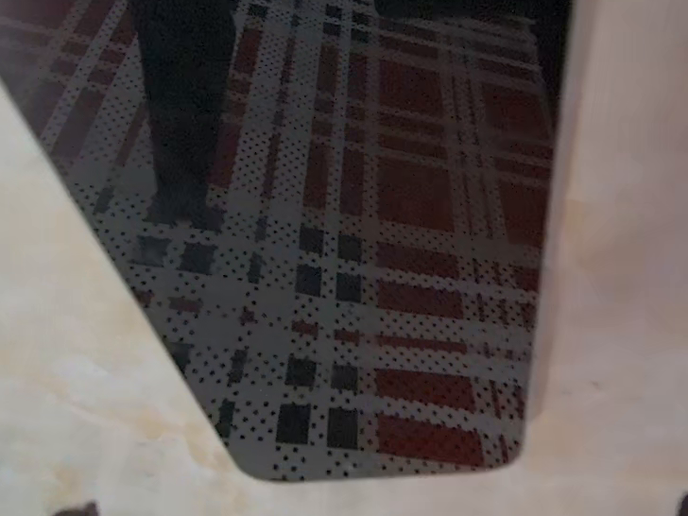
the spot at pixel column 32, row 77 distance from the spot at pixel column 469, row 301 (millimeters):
84
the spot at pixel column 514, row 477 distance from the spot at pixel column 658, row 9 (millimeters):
159
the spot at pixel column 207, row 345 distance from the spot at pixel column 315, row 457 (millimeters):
63
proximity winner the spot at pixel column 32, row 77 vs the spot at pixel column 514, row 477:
spot at pixel column 32, row 77
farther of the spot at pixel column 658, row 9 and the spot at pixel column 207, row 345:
spot at pixel column 207, row 345
